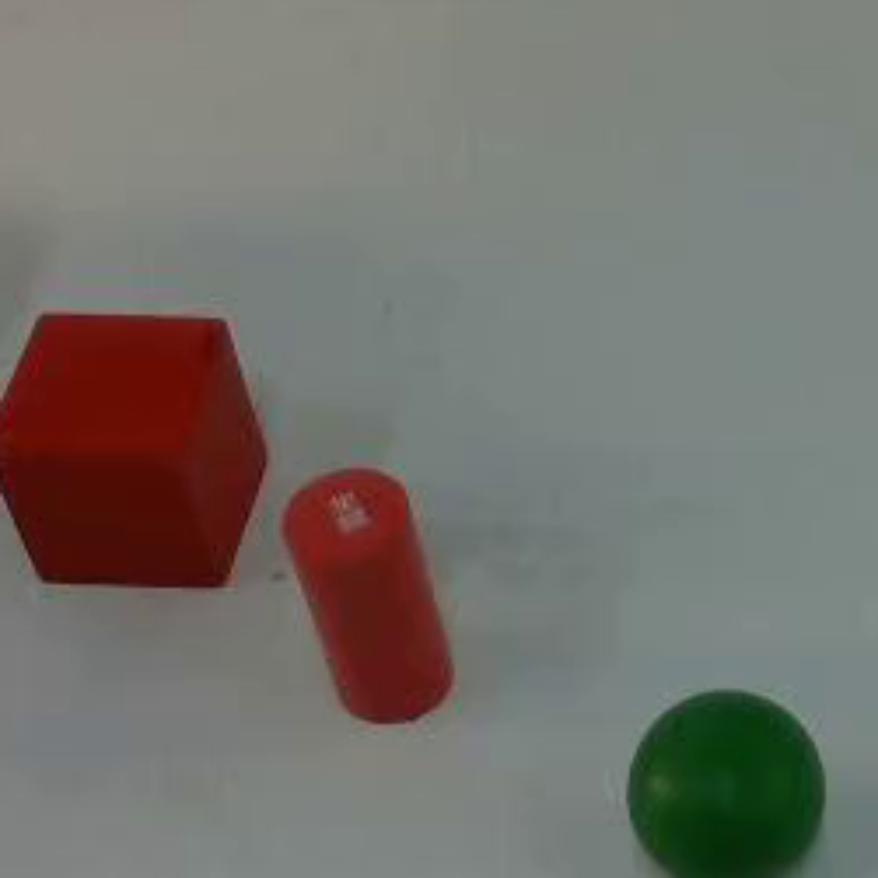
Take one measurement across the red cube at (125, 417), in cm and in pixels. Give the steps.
Physical size ≈ 6.6 cm
Edges: (125, 316), (125, 582)
Size in the image = 582 - 316 = 266 px
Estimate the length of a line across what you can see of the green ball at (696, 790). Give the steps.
Physical size ≈ 4.3 cm
Edges: (627, 790), (823, 790)
Size in the image = 823 - 627 = 196 px
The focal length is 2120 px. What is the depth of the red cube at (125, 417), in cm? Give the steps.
Distance = focal length × physical size / size in the image = 2120 × 6.6 / 266 = 52.6 cm
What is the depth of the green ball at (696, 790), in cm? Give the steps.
Distance = focal length × physical size / size in the image = 2120 × 4.3 / 196 = 46.5 cm
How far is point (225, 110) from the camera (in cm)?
68.4
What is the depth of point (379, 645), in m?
0.494
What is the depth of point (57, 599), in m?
0.547
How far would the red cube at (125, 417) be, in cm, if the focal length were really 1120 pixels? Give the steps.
Distance = focal length × physical size / size in the image = 1120 × 6.6 / 266 = 27.8 cm
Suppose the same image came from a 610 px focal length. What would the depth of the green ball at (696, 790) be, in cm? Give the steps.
Distance = focal length × physical size / size in the image = 610 × 4.3 / 196 = 13.4 cm
